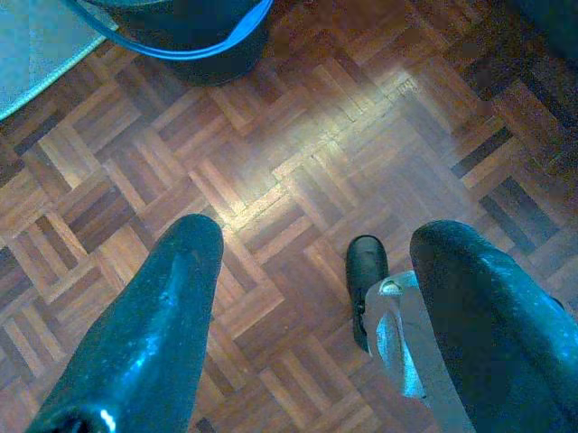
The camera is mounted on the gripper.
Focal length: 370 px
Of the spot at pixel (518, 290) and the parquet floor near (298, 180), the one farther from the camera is the parquet floor near (298, 180).
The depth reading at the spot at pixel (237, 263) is 0.657 m.
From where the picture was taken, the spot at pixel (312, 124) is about 0.669 m away.
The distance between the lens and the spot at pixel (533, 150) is 0.639 m.
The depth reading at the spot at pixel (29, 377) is 0.658 m.
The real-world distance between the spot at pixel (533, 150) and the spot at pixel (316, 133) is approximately 0.389 m.
